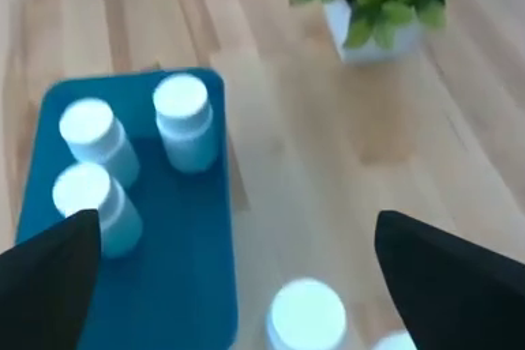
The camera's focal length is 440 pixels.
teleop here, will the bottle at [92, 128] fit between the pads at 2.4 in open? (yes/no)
yes

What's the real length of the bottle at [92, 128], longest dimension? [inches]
I'd guess 2.9 in.

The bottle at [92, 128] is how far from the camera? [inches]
Around 11.2 in.

